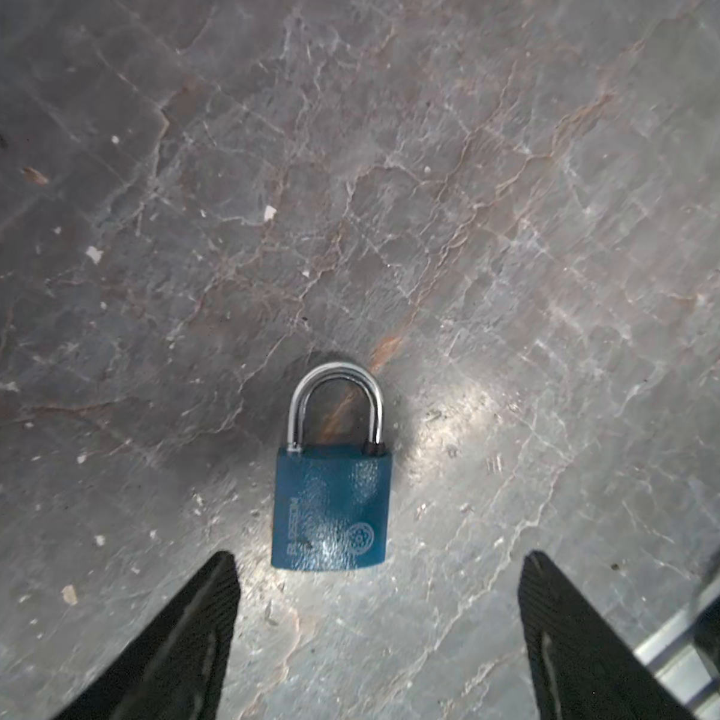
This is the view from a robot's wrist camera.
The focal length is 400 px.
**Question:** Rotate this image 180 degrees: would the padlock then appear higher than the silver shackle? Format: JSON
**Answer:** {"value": "yes"}

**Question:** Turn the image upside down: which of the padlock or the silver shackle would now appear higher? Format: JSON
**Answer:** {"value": "the padlock"}

